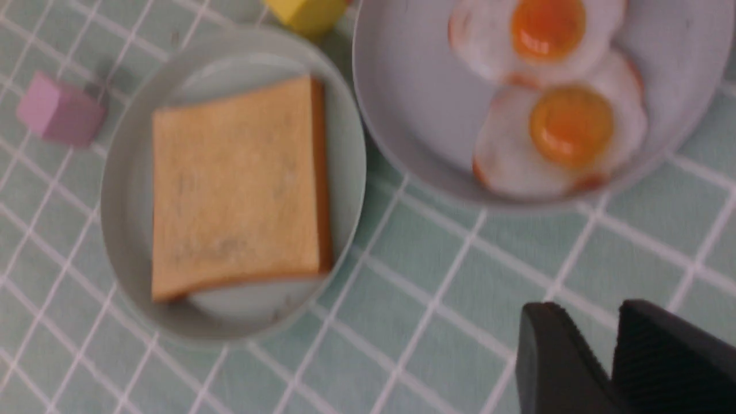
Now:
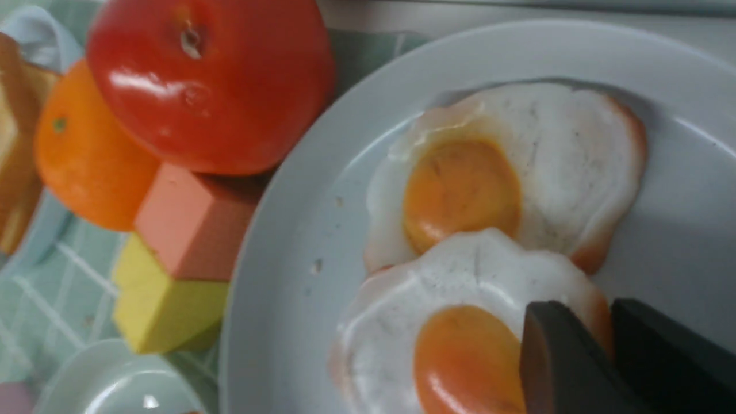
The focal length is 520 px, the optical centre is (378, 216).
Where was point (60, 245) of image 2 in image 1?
out of view
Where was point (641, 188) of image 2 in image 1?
out of view
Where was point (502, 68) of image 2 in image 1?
out of view
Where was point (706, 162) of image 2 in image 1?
out of view
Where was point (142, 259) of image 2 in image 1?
out of view
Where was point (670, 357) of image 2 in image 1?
on the gripper
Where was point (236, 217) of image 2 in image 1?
out of view
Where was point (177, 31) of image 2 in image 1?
out of view
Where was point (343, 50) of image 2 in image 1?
out of view
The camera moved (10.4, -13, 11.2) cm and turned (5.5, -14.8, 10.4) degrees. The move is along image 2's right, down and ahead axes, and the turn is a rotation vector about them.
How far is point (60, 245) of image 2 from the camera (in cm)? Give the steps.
Same point in image 1: out of view, so can't triangulate
Depth by eye ≈ 32.2 cm
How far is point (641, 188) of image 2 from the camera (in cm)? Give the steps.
Same point in image 1: out of view, so can't triangulate
Depth by eye ≈ 13.4 cm
